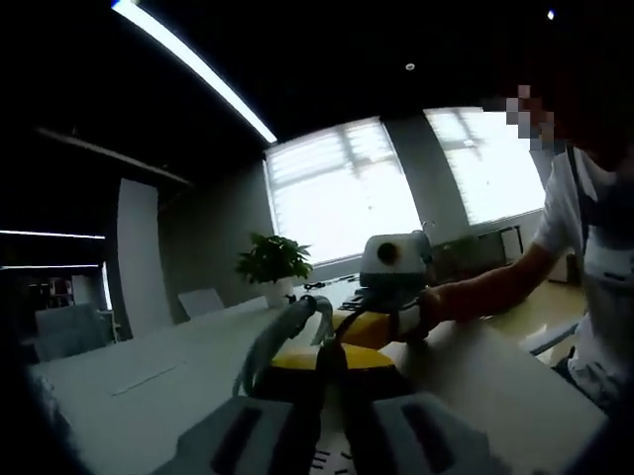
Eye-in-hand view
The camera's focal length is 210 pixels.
What's the distance to the point at (176,199) from the camera position?
=> 3.3 meters
potted plant visible? True or false?
=> True
If you measured straight from the point at (467,111) to the point at (263,228) with a ruler, what would you get?
=> 3.6 meters
